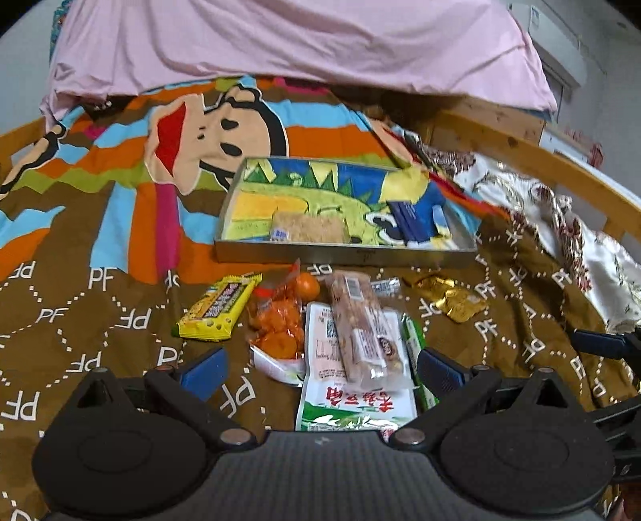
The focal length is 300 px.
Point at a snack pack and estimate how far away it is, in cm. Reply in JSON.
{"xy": [372, 362], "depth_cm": 21.3}
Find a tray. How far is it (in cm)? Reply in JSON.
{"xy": [265, 185], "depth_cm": 49.2}
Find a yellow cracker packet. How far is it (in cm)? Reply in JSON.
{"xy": [457, 303], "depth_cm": 30.9}
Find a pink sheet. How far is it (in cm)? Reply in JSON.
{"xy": [230, 33], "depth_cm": 54.9}
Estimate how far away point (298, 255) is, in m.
0.35
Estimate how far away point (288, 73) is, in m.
0.61
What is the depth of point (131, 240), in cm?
31.3
